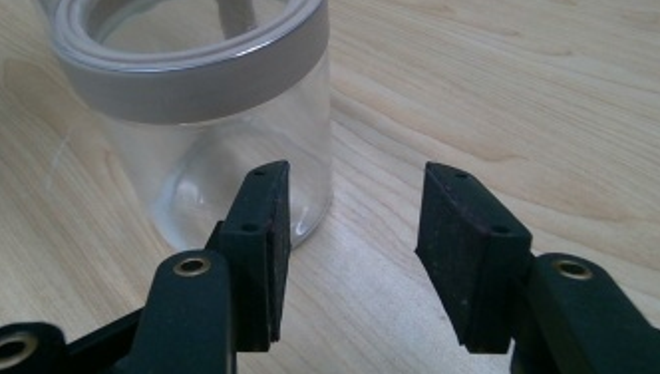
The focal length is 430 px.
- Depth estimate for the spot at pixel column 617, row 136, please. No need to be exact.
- 8 in
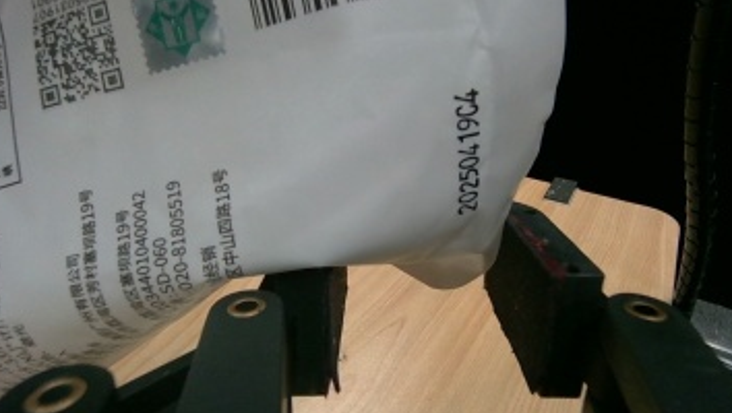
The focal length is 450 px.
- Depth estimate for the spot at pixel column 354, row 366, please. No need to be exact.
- 9 in
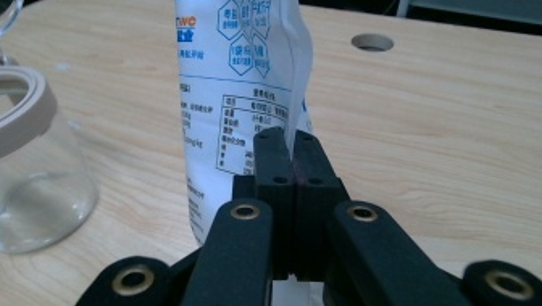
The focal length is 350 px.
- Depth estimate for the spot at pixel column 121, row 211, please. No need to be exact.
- 9 in
